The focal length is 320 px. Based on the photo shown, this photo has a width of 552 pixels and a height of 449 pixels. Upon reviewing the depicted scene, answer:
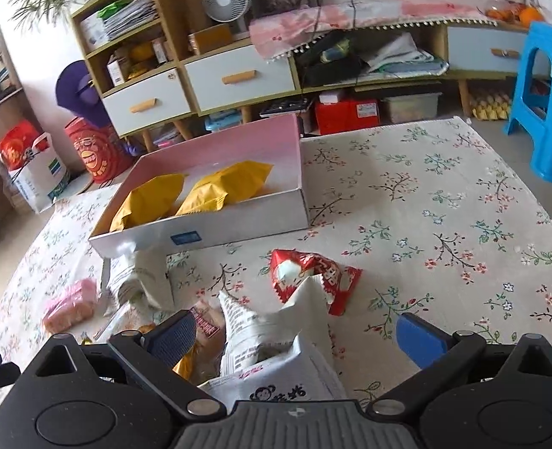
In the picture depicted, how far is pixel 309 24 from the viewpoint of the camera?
0.888 m

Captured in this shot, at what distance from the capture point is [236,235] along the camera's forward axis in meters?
0.311

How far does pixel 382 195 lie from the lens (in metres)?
0.320

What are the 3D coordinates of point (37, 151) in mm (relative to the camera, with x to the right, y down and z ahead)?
(-1274, -399, 1297)

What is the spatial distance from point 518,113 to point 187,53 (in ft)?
3.932

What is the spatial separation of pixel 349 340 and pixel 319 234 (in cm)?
11.5

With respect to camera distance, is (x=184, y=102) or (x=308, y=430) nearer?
(x=308, y=430)

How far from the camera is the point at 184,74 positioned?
102.7cm

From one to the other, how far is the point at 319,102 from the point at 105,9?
0.901 metres

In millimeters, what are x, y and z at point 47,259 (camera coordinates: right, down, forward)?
(-378, 52, 420)

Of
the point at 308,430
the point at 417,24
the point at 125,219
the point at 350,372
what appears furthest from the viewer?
the point at 417,24

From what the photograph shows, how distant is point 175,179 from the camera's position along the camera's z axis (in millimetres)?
371

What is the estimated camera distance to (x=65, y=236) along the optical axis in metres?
0.455

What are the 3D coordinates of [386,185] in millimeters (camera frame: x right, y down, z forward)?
(119, -43, 330)

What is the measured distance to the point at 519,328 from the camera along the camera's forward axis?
0.555 feet

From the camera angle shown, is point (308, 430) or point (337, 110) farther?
point (337, 110)

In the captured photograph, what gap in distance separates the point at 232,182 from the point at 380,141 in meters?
0.220

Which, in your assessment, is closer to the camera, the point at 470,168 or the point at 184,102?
the point at 470,168

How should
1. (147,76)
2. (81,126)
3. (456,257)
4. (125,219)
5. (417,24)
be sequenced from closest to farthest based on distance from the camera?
(456,257) → (125,219) → (417,24) → (147,76) → (81,126)

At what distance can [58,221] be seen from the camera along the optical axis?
0.507 meters

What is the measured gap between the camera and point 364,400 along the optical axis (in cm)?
17.3

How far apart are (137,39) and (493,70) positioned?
142.1 cm

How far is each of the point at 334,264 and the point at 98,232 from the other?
0.921 ft
